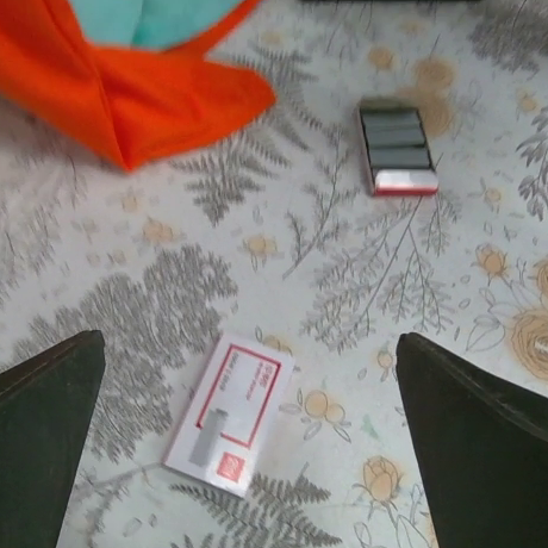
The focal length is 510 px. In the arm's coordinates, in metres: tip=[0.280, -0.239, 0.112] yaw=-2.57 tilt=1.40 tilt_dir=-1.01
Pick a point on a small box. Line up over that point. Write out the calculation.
Small box: at (223, 431)
Where the gripper would land: (245, 422)
Error right in the picture ≈ -0.010 m
Error up in the picture ≈ -0.004 m
Picture right, in the arm's axes = (cos(yaw), sin(yaw)) = (cos(-2.57), sin(-2.57)) = (-0.841, -0.541)
Picture up, in the arm's axes = (-sin(yaw), cos(yaw)) = (0.541, -0.841)
Move = error right × picture right + error up × picture up = -0.010 × (-0.841, -0.541) + (-0.004) × (0.541, -0.841) = (0.006, 0.009) m
Target = tip + move = (0.280, -0.239) + (0.006, 0.009) = (0.286, -0.230) m
Length of the move = √(0.006² + 0.009²) = 0.011 m
Lined up already (within 0.02 m)? 0.011 < 0.02, so yes
